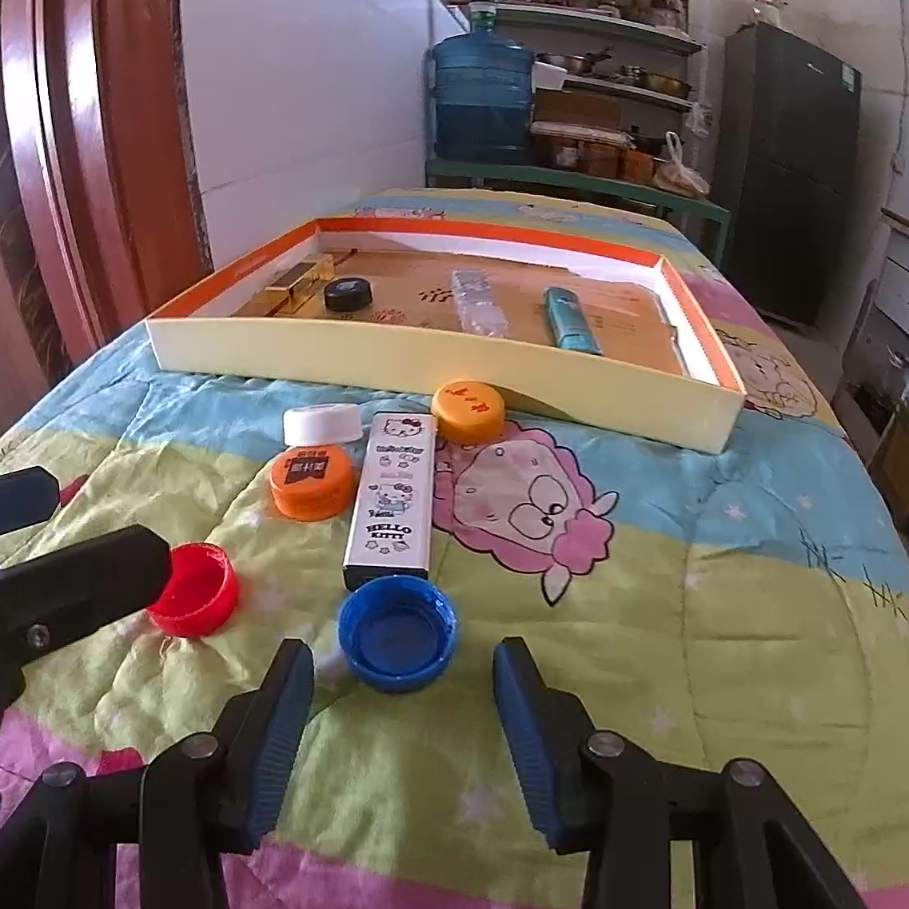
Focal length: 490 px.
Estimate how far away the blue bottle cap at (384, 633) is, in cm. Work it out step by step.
Real size ≈ 3.1 cm
Edge pixels: (338, 633), (456, 633)
Apparent size = 456 − 338 = 118 px
Distance = focal length × real size ÷ apparent size = 490 × 3.1 ÷ 118 = 12.9 cm
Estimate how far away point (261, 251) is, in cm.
31.2
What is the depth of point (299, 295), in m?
0.290
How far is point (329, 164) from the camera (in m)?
0.554
